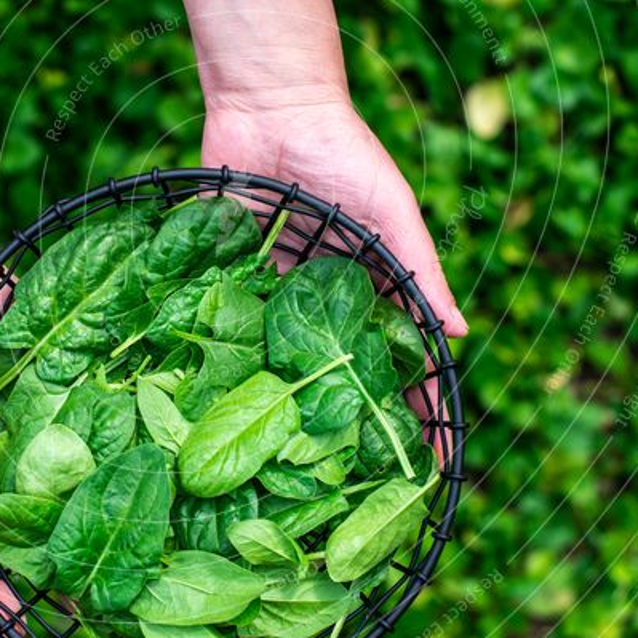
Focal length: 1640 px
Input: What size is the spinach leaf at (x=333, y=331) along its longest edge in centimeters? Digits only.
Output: 10.3
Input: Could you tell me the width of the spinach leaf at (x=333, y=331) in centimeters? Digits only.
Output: 5.0
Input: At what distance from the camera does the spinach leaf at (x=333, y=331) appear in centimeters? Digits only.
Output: 70.7
